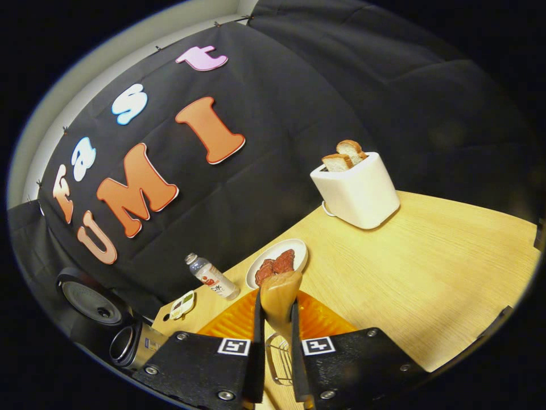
Operator: Camera distance of pixel (356, 191)? Give it in cm. Round it.
Robot: 32
Operator: Could you check if the counter located at (421, 273) is closer to the camera than 13 centimetres?
Robot: no
Operator: Between the counter located at (421, 273) and pixel (352, 199), what's the distance? Give it in cm. Round it.
Robot: 21
Operator: Pixel (385, 194) from the wooden spoon located at (280, 295), distance? Give it in cm. Round it.
Robot: 34
Operator: Estimate how far from the lens the wooden spoon located at (280, 295) is. Give it in cm. Round it.
Robot: 9
Operator: Work out how far pixel (385, 194) is from the camera's viewpoint. Give it in cm. Round it.
Robot: 32
Operator: From where the camera is, is pixel (207, 312) the more distant one compared to pixel (125, 204)?
Robot: no
